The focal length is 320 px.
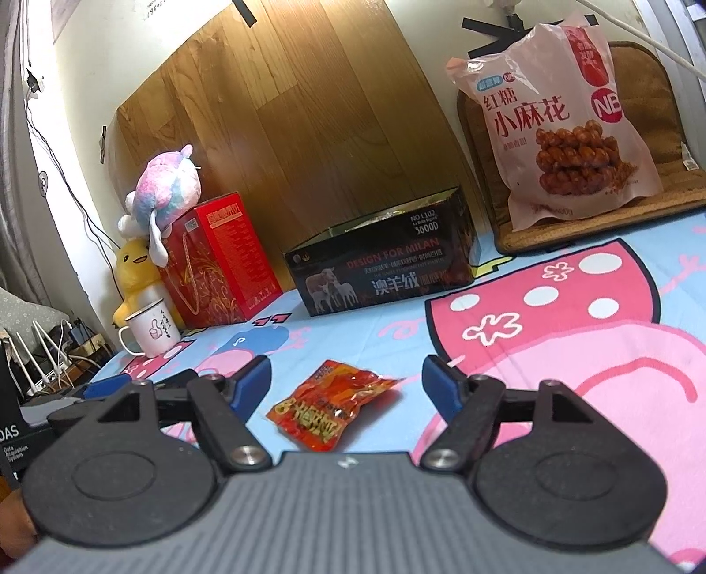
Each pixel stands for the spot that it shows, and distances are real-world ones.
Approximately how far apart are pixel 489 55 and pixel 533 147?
14.0 centimetres

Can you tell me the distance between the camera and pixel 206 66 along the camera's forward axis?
47.4 cm

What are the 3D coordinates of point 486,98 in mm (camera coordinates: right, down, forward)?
(171, -222, 324)

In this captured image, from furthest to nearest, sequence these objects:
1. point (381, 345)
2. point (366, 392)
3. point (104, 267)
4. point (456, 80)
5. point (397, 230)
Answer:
1. point (104, 267)
2. point (456, 80)
3. point (397, 230)
4. point (381, 345)
5. point (366, 392)

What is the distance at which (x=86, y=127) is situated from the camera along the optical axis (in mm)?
639

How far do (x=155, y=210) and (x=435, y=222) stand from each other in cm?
44.7

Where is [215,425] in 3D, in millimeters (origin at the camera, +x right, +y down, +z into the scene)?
(-29, 32, 66)

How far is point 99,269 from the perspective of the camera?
74.4 centimetres

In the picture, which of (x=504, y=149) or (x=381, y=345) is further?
(x=504, y=149)

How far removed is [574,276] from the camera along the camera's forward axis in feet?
0.716

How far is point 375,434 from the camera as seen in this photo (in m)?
0.173

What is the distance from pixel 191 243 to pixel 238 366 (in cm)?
25.3

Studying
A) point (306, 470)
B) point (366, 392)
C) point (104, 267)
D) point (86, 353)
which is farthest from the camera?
point (104, 267)

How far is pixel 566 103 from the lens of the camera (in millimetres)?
265

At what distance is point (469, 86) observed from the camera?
338 mm

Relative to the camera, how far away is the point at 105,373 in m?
0.530

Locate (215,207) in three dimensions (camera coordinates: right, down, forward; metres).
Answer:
(-0.202, -0.120, 0.485)

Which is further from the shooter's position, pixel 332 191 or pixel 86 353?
pixel 86 353

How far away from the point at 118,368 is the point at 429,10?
33.08 inches

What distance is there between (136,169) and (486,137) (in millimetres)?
721

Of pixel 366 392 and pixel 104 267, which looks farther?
pixel 104 267

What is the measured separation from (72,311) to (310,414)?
971mm

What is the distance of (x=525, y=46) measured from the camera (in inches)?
10.88
